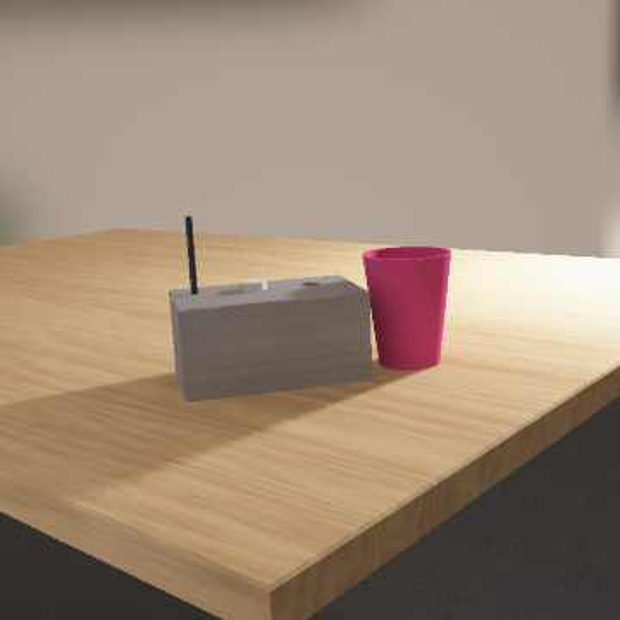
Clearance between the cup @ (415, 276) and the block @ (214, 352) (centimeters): 1.1
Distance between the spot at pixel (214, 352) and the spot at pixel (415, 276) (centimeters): 17.3
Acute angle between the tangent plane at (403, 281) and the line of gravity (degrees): 7
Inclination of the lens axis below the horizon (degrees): 12
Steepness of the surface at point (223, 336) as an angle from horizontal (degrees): 90
